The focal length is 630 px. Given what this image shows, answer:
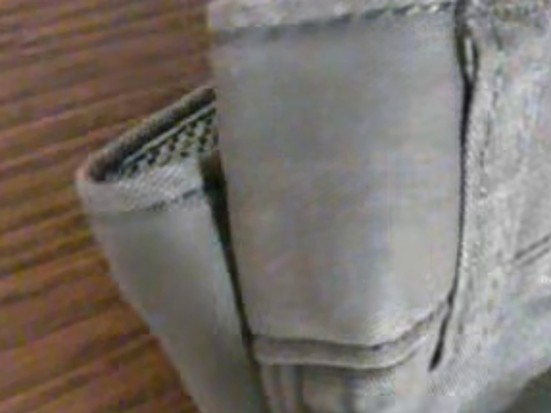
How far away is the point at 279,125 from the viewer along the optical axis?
7.2 cm

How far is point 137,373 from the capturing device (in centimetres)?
10.1

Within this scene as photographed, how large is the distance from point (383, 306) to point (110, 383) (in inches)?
1.97

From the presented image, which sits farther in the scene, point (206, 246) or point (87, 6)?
point (87, 6)

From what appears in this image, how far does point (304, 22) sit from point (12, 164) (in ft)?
0.17

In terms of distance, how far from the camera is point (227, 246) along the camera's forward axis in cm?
7.5

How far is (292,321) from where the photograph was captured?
74mm

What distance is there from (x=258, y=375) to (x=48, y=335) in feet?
0.12

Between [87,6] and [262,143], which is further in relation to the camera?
[87,6]

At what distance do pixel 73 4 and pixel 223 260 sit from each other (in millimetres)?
50

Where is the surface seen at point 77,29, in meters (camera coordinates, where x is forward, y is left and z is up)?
(0.100, 0.029, 0.026)

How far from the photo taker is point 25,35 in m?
0.10

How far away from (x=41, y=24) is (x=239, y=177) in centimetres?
4.5

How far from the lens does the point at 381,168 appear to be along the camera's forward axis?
0.07 metres

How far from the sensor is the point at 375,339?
0.237 feet

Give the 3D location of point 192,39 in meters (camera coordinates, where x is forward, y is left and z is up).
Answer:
(0.099, 0.012, 0.025)

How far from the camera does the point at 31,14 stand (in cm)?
9.8

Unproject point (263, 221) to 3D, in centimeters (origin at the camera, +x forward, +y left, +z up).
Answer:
(7.3, 0.1, -0.2)

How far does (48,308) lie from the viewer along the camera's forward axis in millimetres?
98
